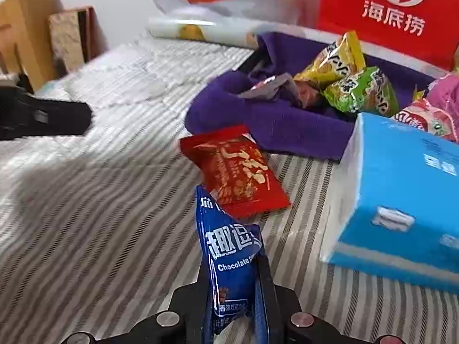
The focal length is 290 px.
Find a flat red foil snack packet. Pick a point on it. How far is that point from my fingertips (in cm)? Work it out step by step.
Where the fingertips would meet: pixel (237, 270), depth: about 12.9 cm
Flat red foil snack packet: pixel (236, 170), depth: about 18.0 cm
Forward = object depth - fingertip depth = 18.0 - 12.9 = 5.1 cm
Right of the fingertips: about 0.0 cm
Down from the fingertips: about -4.8 cm
Distance = sqrt(forward^2 + right^2 + down^2) = sqrt(5.1^2 + 0.0^2 + (-4.8)^2) = 7.0 cm
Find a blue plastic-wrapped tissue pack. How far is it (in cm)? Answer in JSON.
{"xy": [440, 199], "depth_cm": 12.1}
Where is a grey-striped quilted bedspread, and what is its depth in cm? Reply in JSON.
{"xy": [40, 208], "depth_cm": 17.8}
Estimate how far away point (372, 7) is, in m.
0.328
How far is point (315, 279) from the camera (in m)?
0.153
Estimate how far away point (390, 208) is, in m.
0.118
